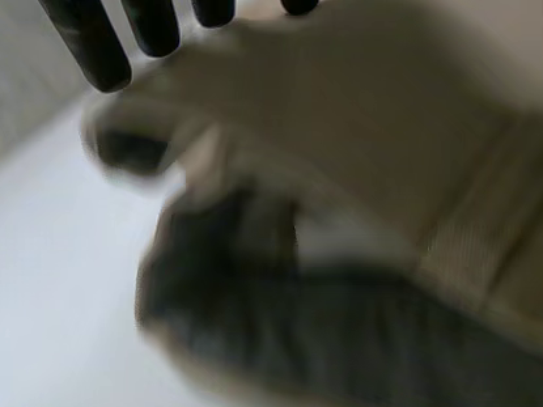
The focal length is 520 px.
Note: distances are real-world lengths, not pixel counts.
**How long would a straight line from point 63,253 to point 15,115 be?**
They're about 37.1 centimeters apart.

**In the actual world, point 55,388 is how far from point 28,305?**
Close to 8.5 centimeters.

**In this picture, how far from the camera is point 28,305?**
Around 29.6 centimeters.

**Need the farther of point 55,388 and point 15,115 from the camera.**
Looks like point 15,115.

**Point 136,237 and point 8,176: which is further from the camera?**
It's point 8,176.

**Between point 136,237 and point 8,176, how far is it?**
Just about 33.5 centimeters.

